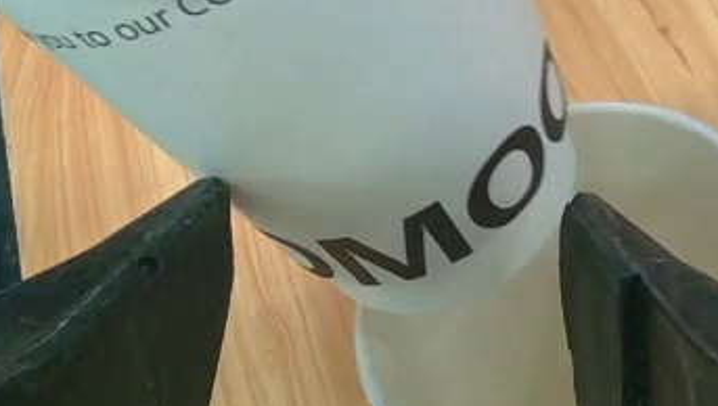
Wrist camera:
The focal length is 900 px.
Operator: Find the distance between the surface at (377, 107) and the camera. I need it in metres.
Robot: 0.128 metres
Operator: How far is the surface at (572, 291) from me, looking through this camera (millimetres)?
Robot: 132 millimetres
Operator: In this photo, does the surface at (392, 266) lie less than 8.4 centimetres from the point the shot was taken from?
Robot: nope
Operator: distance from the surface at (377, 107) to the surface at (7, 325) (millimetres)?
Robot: 57 millimetres
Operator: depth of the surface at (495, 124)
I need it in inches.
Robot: 5.6 inches
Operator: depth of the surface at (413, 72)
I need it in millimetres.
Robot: 126 millimetres
